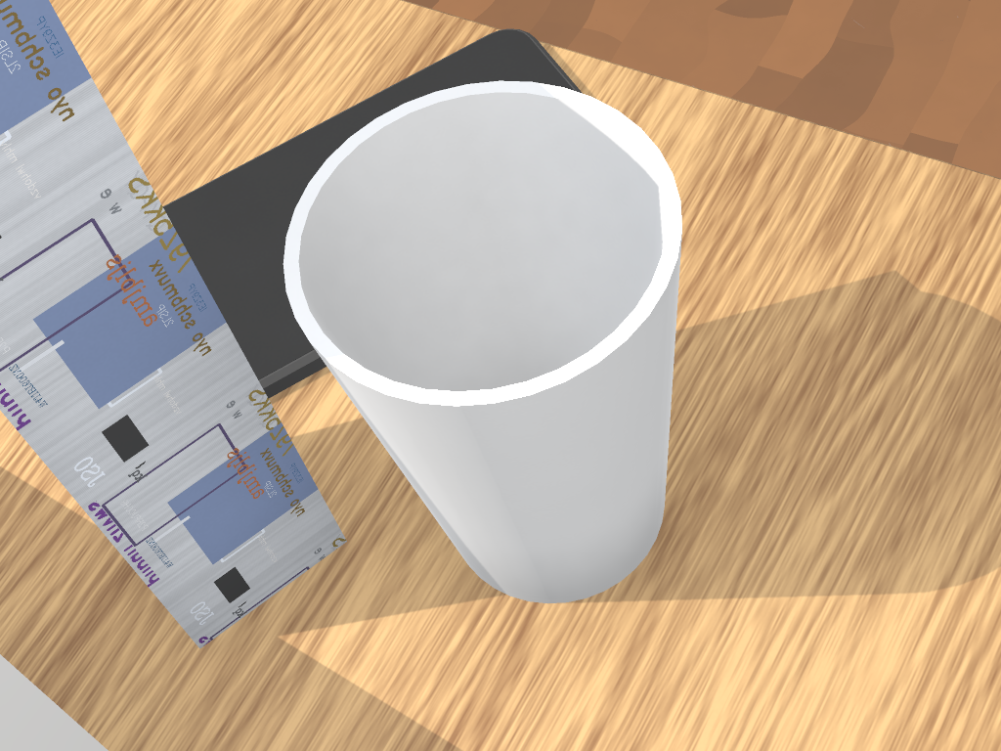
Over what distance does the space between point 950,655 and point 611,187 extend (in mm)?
130

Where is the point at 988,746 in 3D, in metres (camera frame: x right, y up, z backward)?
(0.104, -0.079, -0.334)

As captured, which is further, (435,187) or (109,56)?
(109,56)

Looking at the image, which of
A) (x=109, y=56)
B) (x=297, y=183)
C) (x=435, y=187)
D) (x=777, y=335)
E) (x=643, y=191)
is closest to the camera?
(x=643, y=191)

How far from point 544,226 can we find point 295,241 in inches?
2.49

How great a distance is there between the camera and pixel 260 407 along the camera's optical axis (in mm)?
328

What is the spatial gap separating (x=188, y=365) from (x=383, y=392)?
51 millimetres

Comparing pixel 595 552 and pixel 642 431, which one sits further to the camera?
pixel 595 552

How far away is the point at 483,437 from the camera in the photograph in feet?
0.928

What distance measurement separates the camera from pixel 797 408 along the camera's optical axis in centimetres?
38.5

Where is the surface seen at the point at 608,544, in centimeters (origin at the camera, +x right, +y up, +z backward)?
(2.4, -3.7, -34.4)

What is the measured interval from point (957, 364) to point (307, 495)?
6.36 inches

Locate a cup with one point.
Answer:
[500,294]

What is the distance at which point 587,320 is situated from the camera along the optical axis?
357 mm

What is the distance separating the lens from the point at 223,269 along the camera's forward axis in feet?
1.403

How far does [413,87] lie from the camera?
0.452m

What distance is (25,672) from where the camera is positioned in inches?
15.00

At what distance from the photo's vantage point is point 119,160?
0.857 ft
